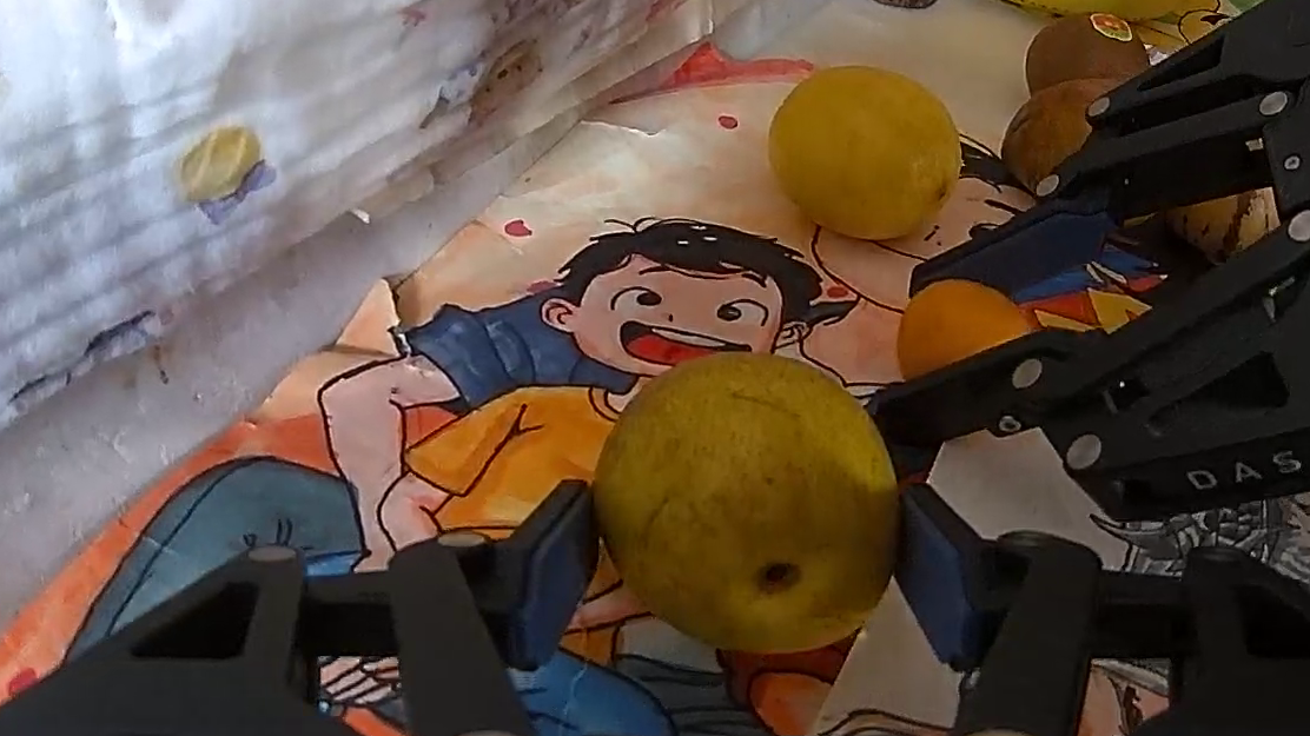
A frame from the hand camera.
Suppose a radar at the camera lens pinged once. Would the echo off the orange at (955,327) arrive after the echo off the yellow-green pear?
yes
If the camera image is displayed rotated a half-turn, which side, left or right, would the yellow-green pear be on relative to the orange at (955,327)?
right
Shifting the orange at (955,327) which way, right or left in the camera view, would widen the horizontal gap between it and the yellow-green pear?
right
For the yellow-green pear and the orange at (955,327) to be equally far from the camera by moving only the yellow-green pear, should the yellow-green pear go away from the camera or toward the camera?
away from the camera
